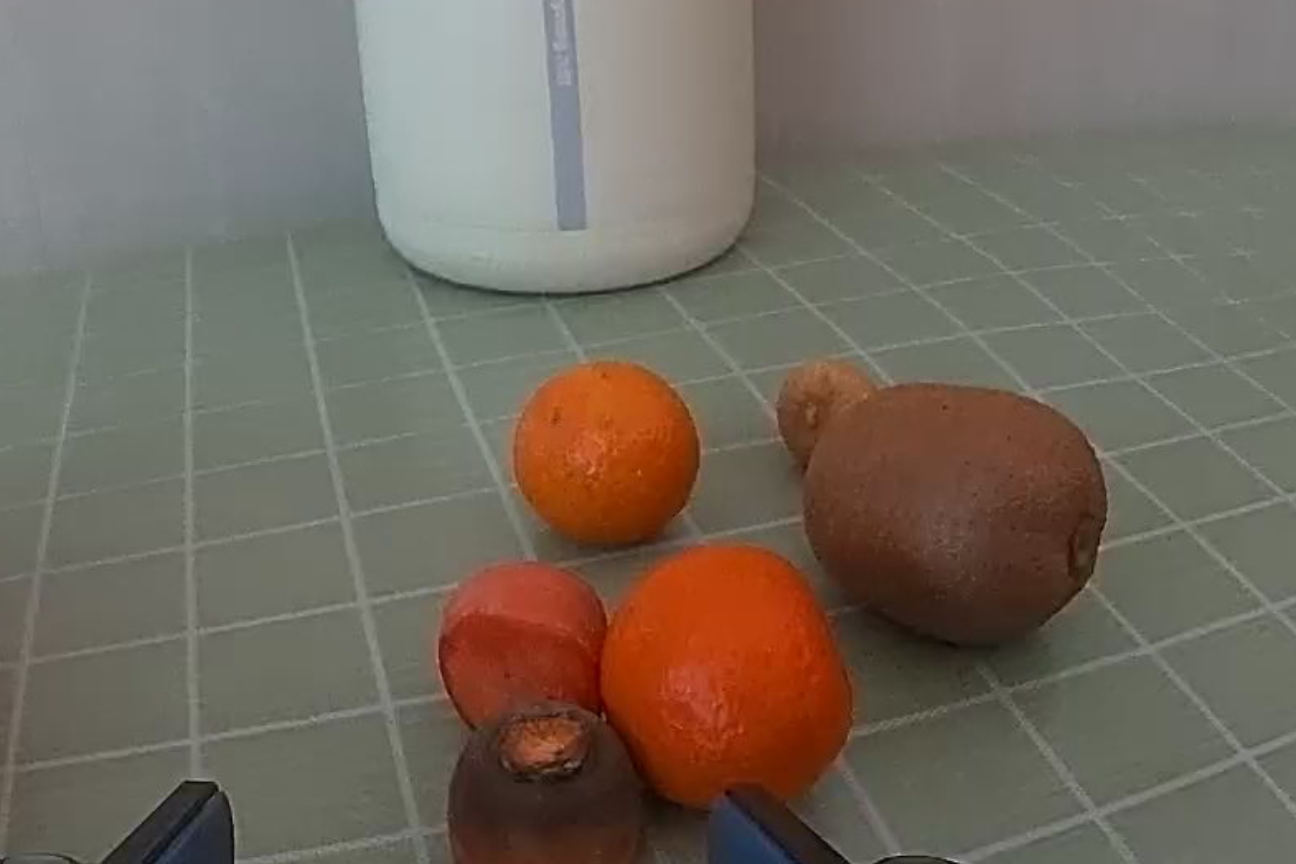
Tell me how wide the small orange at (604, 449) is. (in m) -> 0.037 m
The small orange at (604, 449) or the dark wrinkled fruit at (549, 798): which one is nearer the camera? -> the dark wrinkled fruit
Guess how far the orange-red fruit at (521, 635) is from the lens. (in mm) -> 196 mm
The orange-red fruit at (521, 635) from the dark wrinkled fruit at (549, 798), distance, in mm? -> 33 mm
